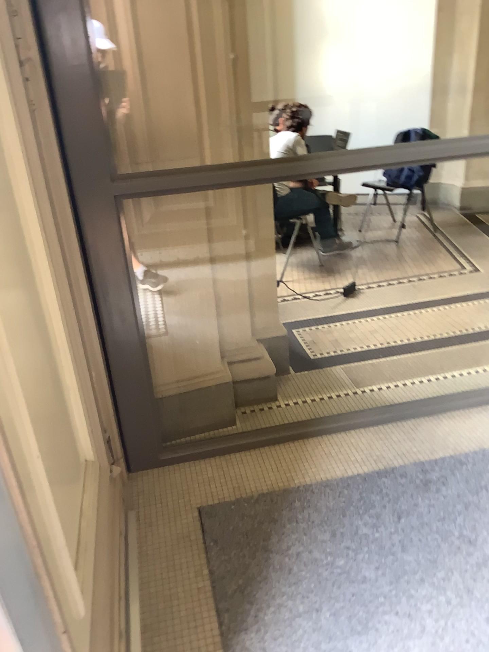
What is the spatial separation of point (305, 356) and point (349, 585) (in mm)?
1428

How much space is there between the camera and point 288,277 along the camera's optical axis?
13.3 feet

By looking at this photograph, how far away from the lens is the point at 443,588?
164cm

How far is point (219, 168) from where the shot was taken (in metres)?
1.87

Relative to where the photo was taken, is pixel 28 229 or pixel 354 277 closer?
pixel 28 229

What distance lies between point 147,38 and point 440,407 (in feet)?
6.30

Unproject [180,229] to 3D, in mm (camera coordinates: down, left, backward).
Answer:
(-372, 253, -2117)

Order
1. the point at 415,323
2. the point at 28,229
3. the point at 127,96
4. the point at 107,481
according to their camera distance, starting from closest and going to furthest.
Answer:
the point at 28,229 → the point at 107,481 → the point at 127,96 → the point at 415,323

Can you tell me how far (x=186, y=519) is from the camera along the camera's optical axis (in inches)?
77.4

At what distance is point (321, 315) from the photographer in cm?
347

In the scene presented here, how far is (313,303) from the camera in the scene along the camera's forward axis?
12.0 feet

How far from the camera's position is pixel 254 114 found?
235cm

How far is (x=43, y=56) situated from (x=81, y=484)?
121 cm

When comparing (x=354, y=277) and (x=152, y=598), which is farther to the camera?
(x=354, y=277)

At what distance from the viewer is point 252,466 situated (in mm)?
2211

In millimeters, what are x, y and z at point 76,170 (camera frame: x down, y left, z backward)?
(-485, 534, -1705)

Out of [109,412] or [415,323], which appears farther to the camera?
[415,323]

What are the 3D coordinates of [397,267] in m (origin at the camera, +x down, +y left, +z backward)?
(-0.44, -1.17, -4.17)

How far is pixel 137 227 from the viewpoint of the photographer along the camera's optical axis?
2.02m

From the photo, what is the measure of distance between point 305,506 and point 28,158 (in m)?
1.48

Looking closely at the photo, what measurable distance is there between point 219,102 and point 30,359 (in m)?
1.51

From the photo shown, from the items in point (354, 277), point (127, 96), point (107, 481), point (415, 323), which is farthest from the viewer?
point (354, 277)

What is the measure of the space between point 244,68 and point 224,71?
149mm
